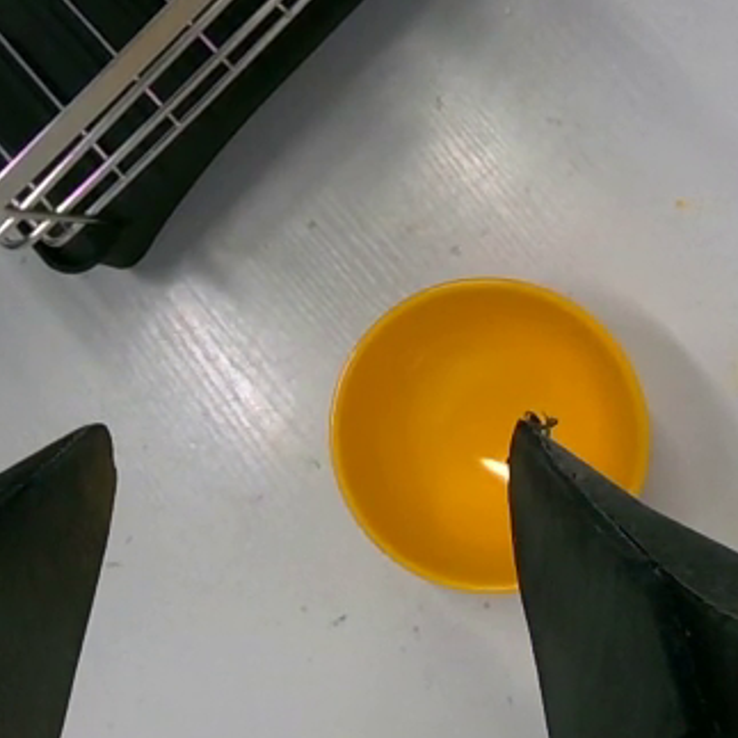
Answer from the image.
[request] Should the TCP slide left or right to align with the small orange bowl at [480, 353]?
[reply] Right
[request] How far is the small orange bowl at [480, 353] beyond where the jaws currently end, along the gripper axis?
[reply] ~13.7 cm
